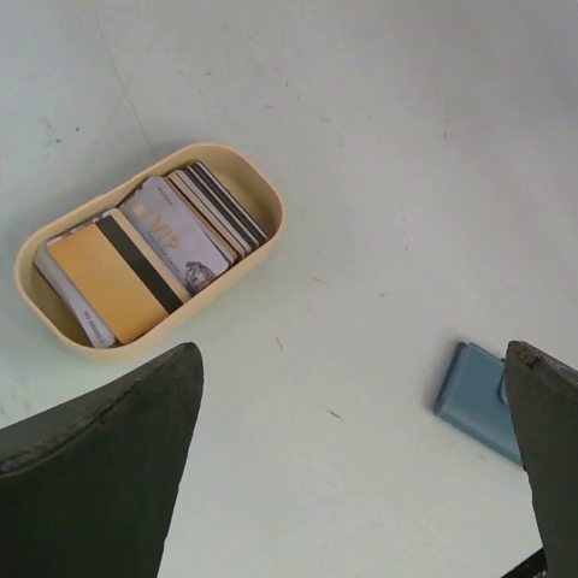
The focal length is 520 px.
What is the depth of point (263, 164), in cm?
46.8
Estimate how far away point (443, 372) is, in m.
0.46
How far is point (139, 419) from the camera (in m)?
0.10
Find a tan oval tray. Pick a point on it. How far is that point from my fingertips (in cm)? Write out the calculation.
Where the fingertips would meet: pixel (352, 352), depth ≈ 14.9 cm
Tan oval tray: pixel (240, 175), depth ≈ 41.7 cm
Ahead = object depth - fingertip depth = 41.7 - 14.9 = 26.8 cm
Right of the fingertips ≈ -9.3 cm
Down from the fingertips ≈ -11.1 cm
Distance = √(ahead² + right² + down²) = √(26.8² + (-9.3)² + (-11.1)²) = 30.5 cm
